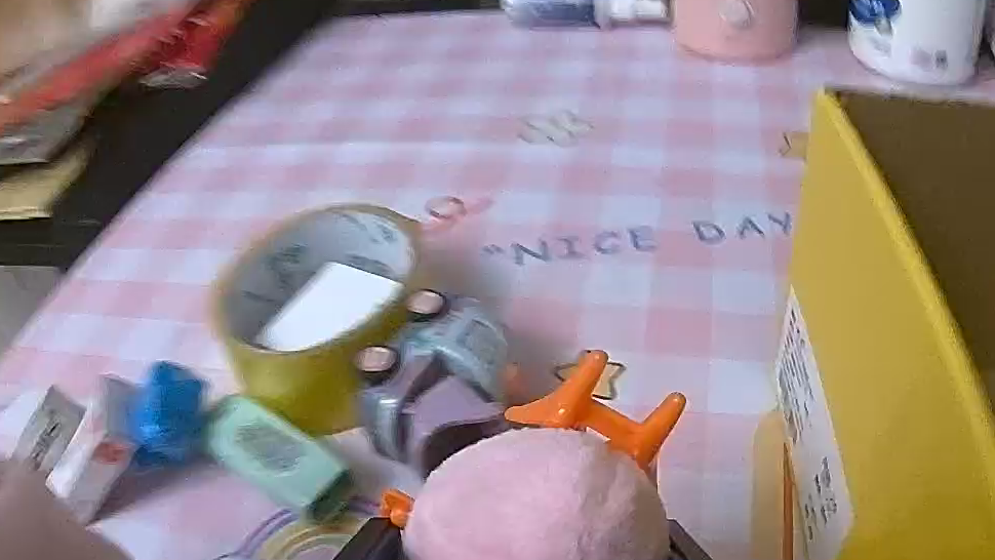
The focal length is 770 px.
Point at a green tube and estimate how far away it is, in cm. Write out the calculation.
Location: (275, 448)
Opposite edges: (261, 490), (298, 428)
Size in the image = √((298 − 261)² + (490 − 428)²) = 72 px
True size ≈ 2.5 cm
Depth = focal length × true size / size in the image = 770 × 2.5 / 72 = 26.7 cm
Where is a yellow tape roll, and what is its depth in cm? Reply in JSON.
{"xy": [321, 310], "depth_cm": 29.2}
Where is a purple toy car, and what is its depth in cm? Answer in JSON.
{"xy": [434, 382], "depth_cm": 24.8}
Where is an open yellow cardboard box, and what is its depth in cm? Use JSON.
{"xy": [885, 330], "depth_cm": 15.6}
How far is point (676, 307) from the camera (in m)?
0.31
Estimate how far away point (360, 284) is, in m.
0.30
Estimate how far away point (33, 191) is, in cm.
43.2
